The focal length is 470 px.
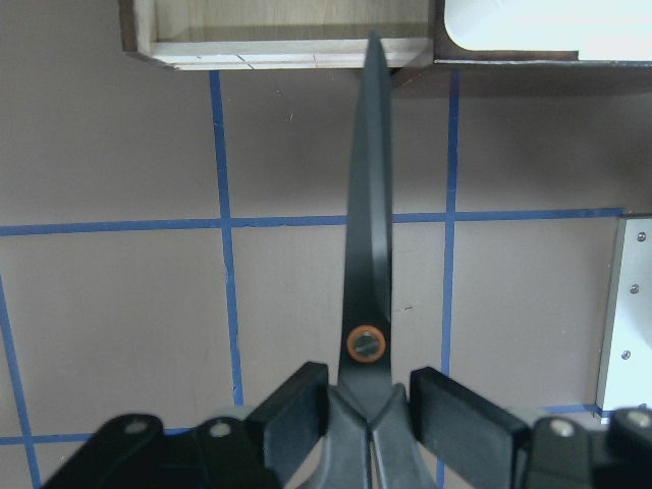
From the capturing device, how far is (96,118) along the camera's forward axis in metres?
0.461

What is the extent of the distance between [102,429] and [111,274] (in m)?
0.432

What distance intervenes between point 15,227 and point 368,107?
464mm

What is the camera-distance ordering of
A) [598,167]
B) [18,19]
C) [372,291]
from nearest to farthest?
[372,291] < [18,19] < [598,167]

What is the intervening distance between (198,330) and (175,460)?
0.427 metres

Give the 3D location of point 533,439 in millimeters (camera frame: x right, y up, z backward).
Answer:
(40, -39, -93)

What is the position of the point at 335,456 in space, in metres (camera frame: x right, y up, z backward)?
(0.001, -0.054, -0.119)

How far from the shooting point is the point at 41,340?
1.624ft

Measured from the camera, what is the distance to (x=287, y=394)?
0.396 feet

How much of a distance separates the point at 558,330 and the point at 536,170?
0.610 feet

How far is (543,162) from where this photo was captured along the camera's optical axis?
503 millimetres

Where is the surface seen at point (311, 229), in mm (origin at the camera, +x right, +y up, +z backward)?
(-20, 15, -497)

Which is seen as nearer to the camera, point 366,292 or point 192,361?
point 366,292

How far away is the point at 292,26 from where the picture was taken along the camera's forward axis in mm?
360

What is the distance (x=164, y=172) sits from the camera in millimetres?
475

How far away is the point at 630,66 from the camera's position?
0.890 ft

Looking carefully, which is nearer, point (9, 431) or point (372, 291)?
point (372, 291)

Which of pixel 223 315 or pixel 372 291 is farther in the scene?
pixel 223 315

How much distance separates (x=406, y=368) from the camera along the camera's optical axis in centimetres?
53.3

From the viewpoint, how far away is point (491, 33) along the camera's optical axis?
0.252m

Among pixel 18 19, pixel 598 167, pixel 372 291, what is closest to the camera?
pixel 372 291

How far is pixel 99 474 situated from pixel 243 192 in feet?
1.358

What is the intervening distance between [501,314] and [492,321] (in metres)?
0.013
